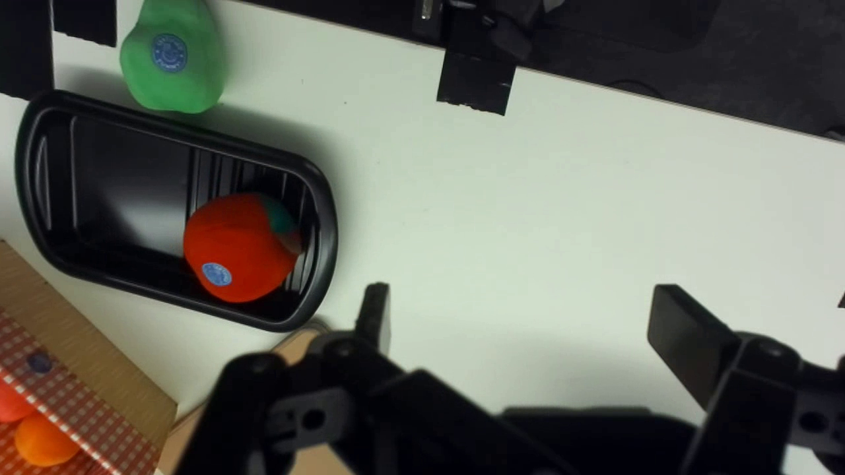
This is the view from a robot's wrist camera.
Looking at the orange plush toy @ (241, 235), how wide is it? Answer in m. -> 0.075
